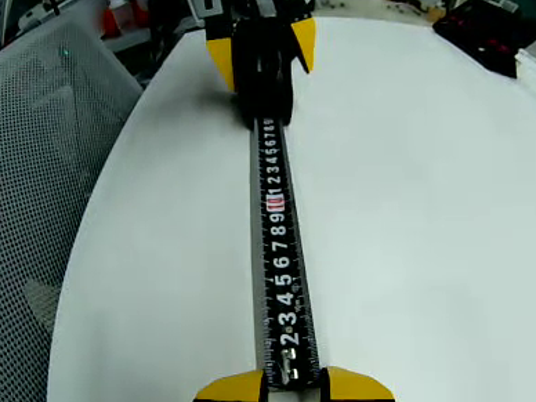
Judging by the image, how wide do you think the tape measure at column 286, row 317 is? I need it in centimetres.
2.5 cm

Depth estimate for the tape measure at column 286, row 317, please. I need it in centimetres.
13.3 cm

